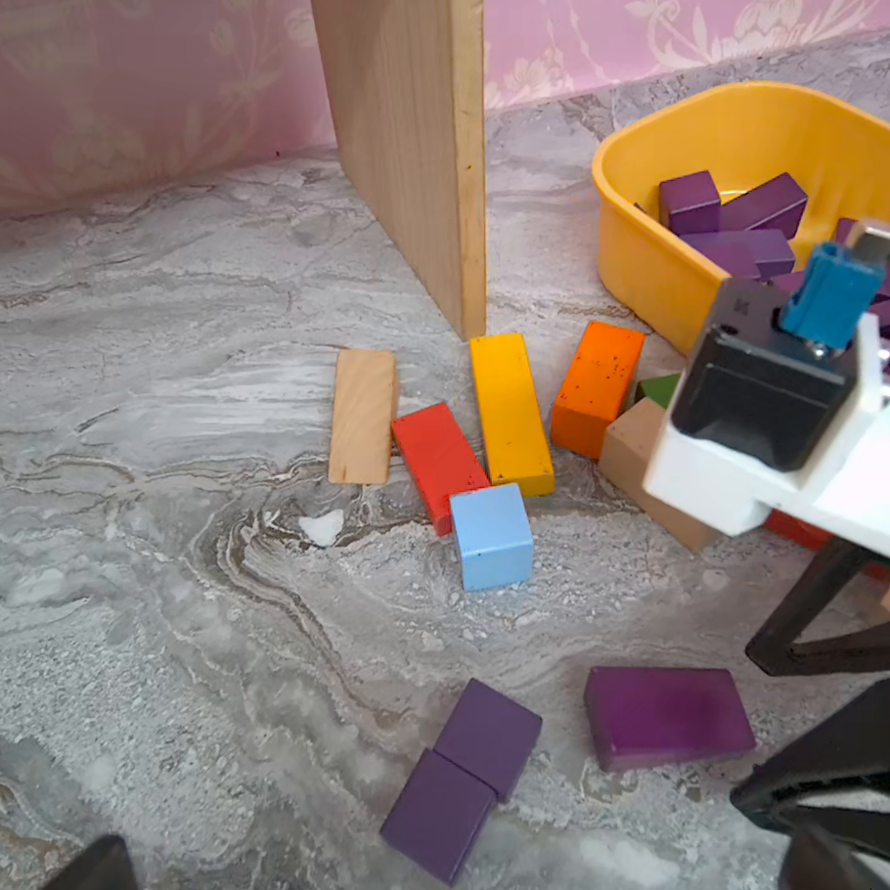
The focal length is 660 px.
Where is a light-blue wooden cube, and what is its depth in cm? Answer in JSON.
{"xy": [490, 535], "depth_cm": 26.8}
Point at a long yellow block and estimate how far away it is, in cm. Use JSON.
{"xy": [508, 412], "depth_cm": 32.3}
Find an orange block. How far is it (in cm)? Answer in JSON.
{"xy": [595, 380], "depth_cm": 31.2}
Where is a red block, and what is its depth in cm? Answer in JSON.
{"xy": [440, 463], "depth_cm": 30.8}
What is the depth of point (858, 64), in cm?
53.7
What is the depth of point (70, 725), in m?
0.262
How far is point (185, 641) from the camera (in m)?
0.280
